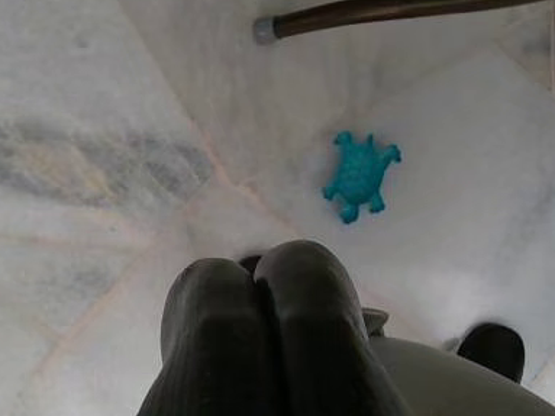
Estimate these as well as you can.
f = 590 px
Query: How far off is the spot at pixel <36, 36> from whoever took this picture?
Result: 0.641 metres, roughly.
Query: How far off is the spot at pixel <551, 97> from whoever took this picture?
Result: 0.693 metres, roughly.
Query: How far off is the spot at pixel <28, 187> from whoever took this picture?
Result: 0.629 metres, roughly.
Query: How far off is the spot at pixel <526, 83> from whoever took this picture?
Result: 0.691 metres, roughly.
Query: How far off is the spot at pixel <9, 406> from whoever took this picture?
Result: 0.606 metres, roughly.
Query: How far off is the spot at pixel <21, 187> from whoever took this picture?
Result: 0.628 metres, roughly.
